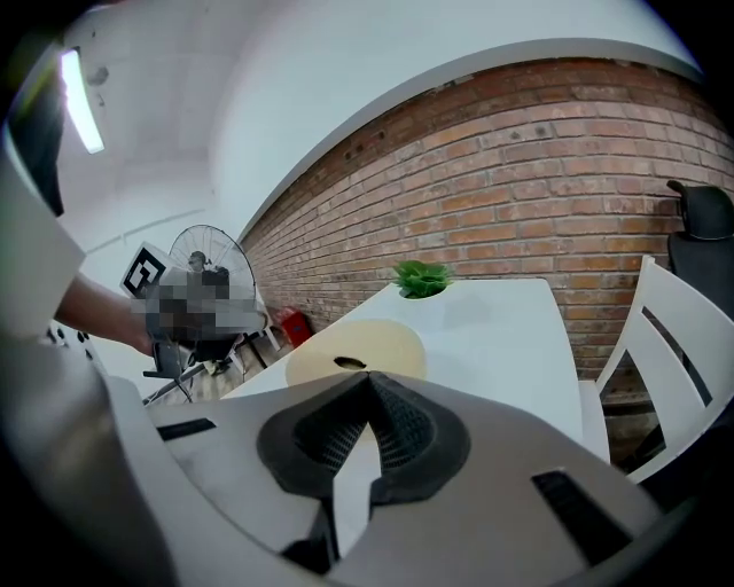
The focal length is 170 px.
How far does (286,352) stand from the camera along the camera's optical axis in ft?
6.33

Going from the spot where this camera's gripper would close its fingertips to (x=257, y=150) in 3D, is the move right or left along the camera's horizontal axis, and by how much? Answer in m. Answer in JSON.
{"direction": "left", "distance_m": 0.768}

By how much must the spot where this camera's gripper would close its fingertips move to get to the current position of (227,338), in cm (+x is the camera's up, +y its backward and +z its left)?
(-1.3, -7.8, 17.5)

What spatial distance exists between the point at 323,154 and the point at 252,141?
77.5cm

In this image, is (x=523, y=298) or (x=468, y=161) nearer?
(x=523, y=298)

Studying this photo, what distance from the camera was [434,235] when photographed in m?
0.63

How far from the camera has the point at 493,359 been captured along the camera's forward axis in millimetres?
252

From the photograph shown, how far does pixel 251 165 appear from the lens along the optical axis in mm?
1016

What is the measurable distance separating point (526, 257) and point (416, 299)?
45.3cm

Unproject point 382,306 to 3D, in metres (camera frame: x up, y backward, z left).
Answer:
(-0.065, -0.600, -0.049)

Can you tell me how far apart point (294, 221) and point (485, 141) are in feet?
3.90

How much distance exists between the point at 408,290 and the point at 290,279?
1.42 meters

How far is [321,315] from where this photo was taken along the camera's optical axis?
1418 mm

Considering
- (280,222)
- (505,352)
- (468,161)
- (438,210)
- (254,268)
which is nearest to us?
(505,352)

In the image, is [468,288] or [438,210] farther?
[438,210]

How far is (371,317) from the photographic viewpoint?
1.812 ft

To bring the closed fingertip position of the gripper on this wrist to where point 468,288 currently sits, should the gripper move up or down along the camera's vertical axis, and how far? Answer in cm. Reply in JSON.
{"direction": "up", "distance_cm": 5.1}

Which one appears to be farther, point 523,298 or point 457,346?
point 523,298

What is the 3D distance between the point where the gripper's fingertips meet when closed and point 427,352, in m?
0.27

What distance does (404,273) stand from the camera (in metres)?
0.38

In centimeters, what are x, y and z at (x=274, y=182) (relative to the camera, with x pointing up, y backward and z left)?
(65.1, -90.5, 57.9)

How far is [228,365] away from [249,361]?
399mm

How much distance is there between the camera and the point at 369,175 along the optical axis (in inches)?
26.93

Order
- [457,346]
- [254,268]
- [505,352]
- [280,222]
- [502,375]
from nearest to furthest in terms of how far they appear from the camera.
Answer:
[502,375], [505,352], [457,346], [280,222], [254,268]

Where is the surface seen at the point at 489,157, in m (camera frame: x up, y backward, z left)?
(0.410, -0.405, -0.380)

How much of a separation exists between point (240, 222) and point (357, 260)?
1541 millimetres

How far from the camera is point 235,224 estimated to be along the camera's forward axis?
166.1 cm
